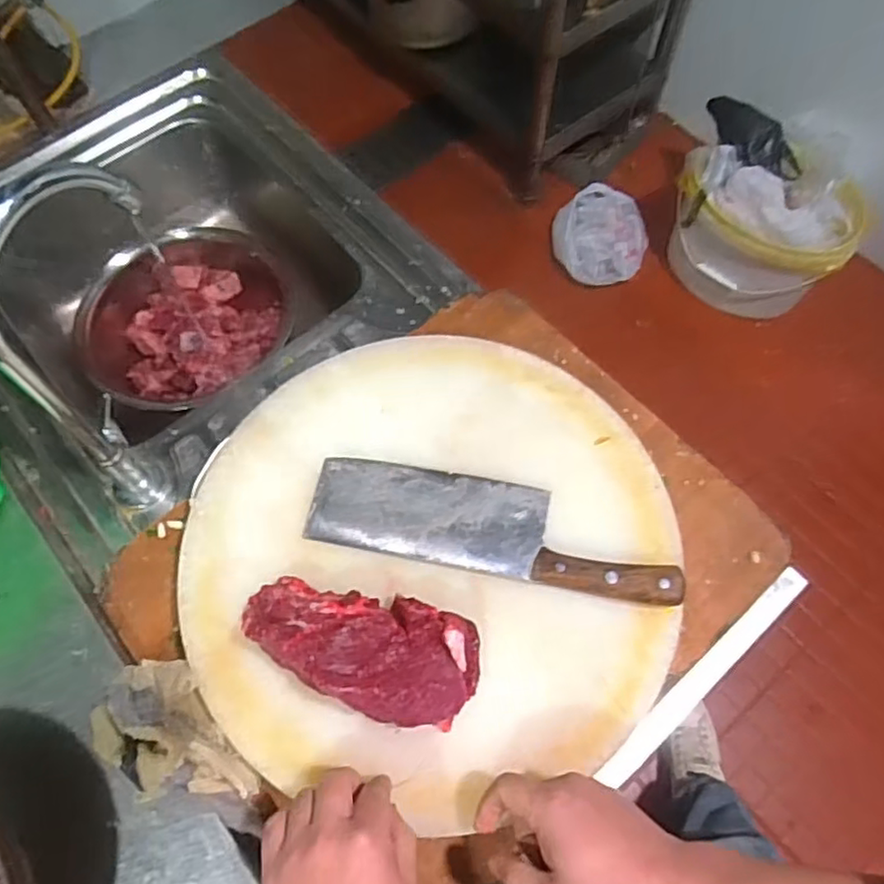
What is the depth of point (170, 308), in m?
0.779
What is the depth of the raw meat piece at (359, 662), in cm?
50.1
